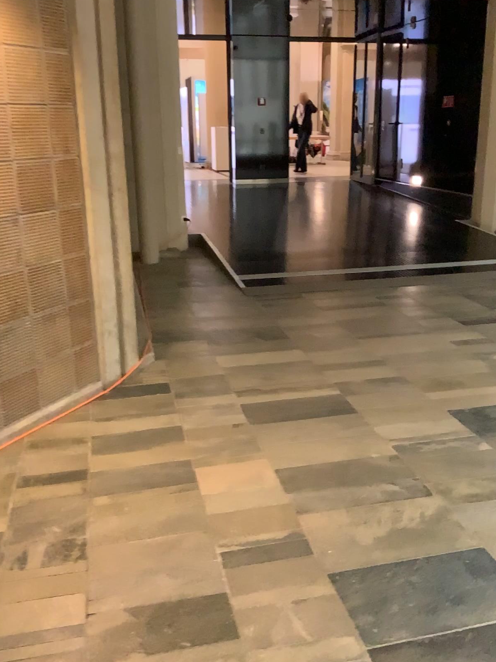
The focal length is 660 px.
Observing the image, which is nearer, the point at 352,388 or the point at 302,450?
the point at 302,450

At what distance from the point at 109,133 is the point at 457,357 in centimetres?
255

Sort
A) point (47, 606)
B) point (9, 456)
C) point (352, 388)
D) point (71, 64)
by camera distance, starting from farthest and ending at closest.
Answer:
1. point (352, 388)
2. point (71, 64)
3. point (9, 456)
4. point (47, 606)

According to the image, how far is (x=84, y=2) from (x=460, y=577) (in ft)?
10.2

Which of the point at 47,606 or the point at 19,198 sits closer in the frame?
the point at 47,606

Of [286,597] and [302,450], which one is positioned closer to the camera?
[286,597]

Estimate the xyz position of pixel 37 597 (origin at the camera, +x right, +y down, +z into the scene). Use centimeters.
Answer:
(-69, 87, 220)

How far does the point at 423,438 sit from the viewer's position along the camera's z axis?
10.6ft

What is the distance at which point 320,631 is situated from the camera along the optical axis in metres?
2.02

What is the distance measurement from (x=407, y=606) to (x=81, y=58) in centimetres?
294

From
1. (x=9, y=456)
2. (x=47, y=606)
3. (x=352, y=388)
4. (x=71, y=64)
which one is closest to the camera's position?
(x=47, y=606)

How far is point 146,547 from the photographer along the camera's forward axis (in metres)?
2.44

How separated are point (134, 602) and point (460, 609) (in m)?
1.04

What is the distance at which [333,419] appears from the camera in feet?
11.3

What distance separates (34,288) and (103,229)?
0.62m

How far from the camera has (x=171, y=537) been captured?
2490 millimetres

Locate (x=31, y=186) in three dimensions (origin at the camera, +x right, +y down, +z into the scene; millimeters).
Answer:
(-1038, -696, 3191)

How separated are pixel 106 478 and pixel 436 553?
141cm

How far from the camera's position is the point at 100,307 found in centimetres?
383

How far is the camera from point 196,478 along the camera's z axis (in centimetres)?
290

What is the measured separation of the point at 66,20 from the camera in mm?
3294

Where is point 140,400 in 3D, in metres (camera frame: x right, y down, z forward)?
(-0.60, 0.39, 3.71)

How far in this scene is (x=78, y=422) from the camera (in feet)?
11.3
